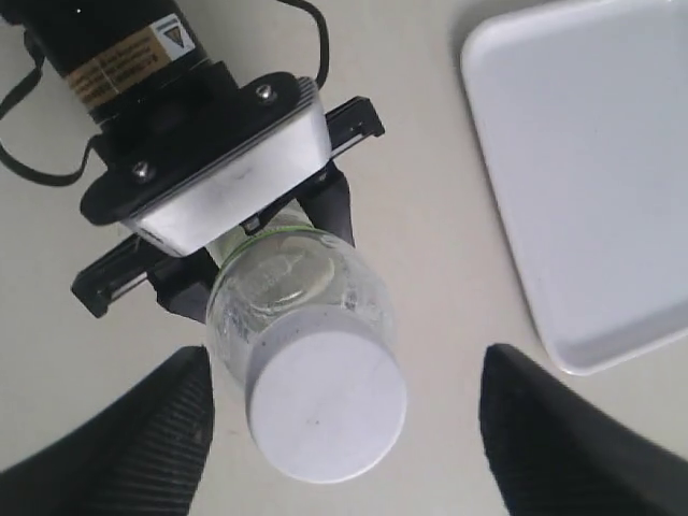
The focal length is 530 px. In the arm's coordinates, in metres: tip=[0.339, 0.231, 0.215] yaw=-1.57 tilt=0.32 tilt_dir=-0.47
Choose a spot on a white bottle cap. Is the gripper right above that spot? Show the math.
White bottle cap: at (326, 409)
Going straight down, the gripper lands at: (345, 378)
Error right in the picture ≈ -0.004 m
Error up in the picture ≈ -0.008 m
Picture right, in the arm's axes = (cos(yaw), sin(yaw)) = (cos(-1.57), sin(-1.57)) = (0.001, -1.000)
Picture up, in the arm's axes = (-sin(yaw), cos(yaw)) = (1.000, 0.001)
Move = error right * picture right + error up * picture up = -0.004 * (0.001, -1.000) + (-0.008) * (1.000, 0.001) = (-0.008, 0.004) m
Goal = tip + move = (0.339, 0.231) + (-0.008, 0.004) = (0.331, 0.235) m
Length of the move = sqrt((-0.008)^2 + 0.004^2) = 0.009 m
Lined up (within 0.02 m)? 0.009 < 0.02, so yes
